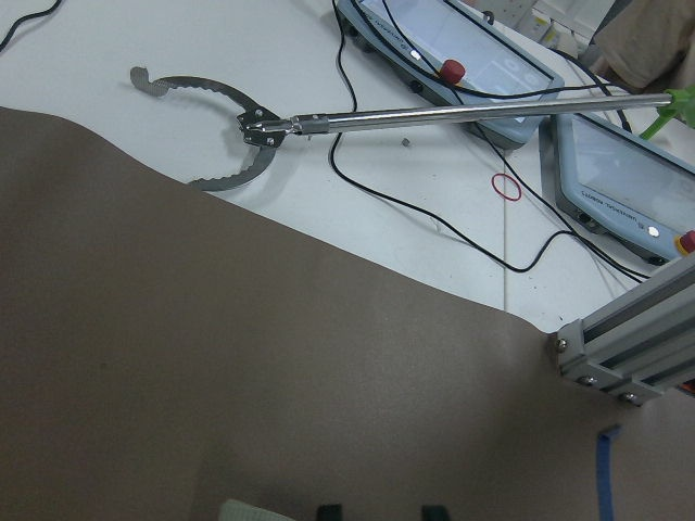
How far does pixel column 482, row 446 lie from the point of view of this shot?
A: 27.5 cm
B: 41.6 cm
A
Estimate how far from the lens pixel column 67, row 169 is.
A: 54.9 cm
B: 26.8 cm
C: 13.1 cm
B
Is pixel column 424, row 72 located more distant from the camera compared to pixel column 45, row 42?
A: No
B: Yes
B
How much is the distance from pixel column 163, row 207 to pixel column 424, row 72?
A: 94.9 cm
B: 43.7 cm
B
Tell me how far into the scene pixel column 349, row 456 sits, measured from the camera.
A: 12.3 cm
B: 24.3 cm
C: 48.1 cm
B
How far back from the lens is pixel column 163, row 207?
A: 27.8 cm
B: 57.8 cm
A
What's the depth of pixel column 529, row 234 in this frame?
A: 57.0 cm
B: 18.7 cm
C: 10.7 cm
D: 32.6 cm
A
